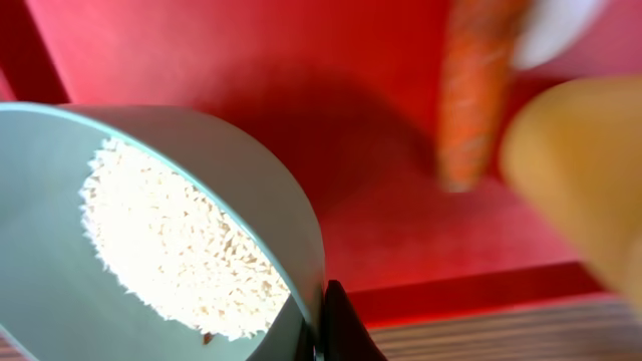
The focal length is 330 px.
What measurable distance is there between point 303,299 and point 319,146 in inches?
3.63

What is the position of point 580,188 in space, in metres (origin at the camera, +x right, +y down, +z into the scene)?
(0.082, 0.002, 0.102)

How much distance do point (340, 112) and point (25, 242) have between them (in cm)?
12.6

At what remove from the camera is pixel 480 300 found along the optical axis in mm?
171

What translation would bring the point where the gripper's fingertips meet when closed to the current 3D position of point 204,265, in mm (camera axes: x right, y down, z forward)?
(-45, -1, 33)

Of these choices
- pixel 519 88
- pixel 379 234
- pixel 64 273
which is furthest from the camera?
pixel 379 234

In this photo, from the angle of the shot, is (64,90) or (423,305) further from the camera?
(423,305)

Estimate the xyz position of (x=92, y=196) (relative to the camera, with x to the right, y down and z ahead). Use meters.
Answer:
(-0.085, 0.005, 0.120)

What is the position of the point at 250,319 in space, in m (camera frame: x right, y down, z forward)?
(-0.028, 0.054, 0.128)

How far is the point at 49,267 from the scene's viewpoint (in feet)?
0.379

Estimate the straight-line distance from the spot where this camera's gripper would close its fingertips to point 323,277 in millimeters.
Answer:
6

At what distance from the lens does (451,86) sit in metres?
0.124

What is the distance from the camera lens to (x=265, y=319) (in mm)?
126

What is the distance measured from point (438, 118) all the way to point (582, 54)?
0.064 metres

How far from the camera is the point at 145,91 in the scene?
5.65 inches

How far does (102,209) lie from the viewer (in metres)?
0.122

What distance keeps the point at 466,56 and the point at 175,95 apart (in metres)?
0.121

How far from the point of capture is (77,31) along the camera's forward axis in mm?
134

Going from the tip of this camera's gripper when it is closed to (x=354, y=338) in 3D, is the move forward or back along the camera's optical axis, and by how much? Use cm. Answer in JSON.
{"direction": "back", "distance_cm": 3.4}

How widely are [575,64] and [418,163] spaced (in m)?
0.078

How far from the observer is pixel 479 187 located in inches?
6.29

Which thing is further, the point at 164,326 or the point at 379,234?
the point at 379,234

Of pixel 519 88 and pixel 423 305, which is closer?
pixel 519 88

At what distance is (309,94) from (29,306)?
0.129 meters

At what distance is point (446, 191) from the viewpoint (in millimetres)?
160

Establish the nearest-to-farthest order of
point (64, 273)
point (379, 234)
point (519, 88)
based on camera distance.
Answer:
point (64, 273) < point (519, 88) < point (379, 234)

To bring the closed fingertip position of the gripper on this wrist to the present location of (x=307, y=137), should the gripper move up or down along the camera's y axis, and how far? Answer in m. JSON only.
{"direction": "up", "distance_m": 0.054}
